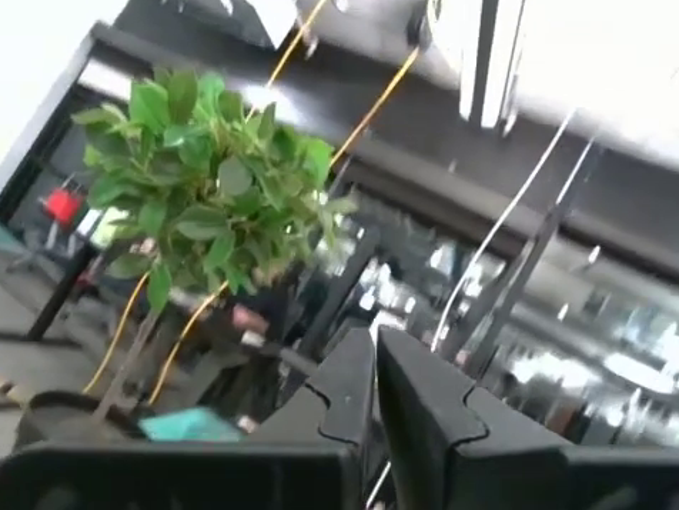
1. Depth ordering question: point column 204, row 385 in front of point column 176, row 29 relative to the camera? (Y/N)
Y
2. which one is more distant point column 519, row 217 or point column 86, row 232
Point column 519, row 217
3. From the camera, how far is point column 507, row 355 (meters)?
3.36 metres
4. Estimate the camera's range to point column 549, row 293. Measure in meters.
3.34 metres
